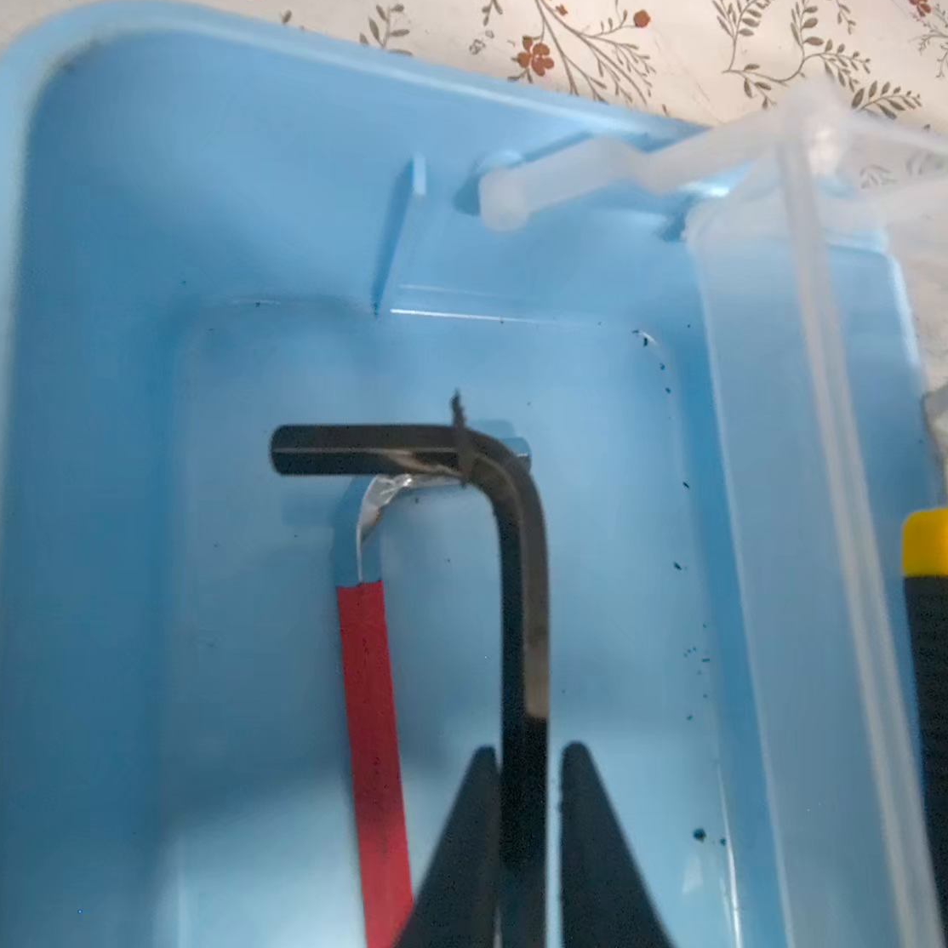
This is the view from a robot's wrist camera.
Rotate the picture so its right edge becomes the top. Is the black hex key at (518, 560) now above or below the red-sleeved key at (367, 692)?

Above.

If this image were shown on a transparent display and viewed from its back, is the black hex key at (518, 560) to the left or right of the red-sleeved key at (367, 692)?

Left.

